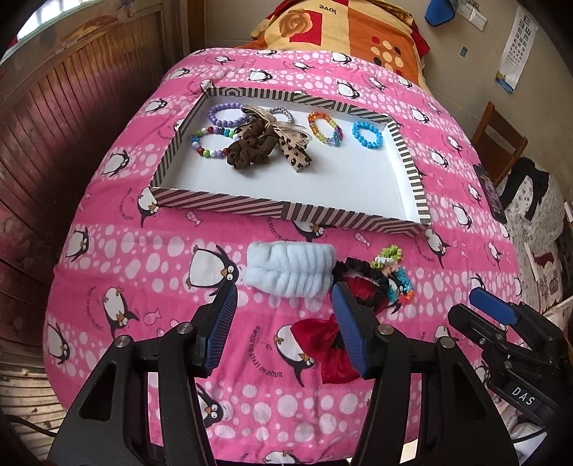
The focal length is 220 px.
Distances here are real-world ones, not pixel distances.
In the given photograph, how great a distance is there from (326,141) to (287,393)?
1.063ft

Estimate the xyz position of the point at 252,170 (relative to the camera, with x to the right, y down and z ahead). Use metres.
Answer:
(-0.039, -0.080, 0.268)

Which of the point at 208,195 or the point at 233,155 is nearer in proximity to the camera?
the point at 208,195

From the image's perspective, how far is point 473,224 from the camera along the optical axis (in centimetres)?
29.9

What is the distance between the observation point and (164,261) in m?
0.204

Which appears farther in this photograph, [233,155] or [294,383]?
[233,155]

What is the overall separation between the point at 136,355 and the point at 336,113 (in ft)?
1.326

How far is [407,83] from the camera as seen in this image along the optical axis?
0.438 m

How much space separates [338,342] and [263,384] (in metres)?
0.079

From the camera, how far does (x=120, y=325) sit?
166 mm

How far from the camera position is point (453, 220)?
29.2 centimetres

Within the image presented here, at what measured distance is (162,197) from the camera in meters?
0.212

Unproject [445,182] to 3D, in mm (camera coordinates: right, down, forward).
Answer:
(308, -99, 329)

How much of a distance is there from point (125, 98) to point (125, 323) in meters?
0.551

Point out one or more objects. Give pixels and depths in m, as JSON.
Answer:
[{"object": "brown scrunchie", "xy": [250, 150], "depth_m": 0.252}, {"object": "pale blue fluffy scrunchie", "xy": [289, 267], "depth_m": 0.183}, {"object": "striped tray", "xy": [287, 212], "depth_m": 0.224}, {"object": "pink penguin bedspread", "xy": [107, 258], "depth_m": 0.191}]

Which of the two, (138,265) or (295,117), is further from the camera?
(295,117)

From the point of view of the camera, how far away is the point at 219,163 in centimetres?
26.6

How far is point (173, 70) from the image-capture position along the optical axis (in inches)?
14.58
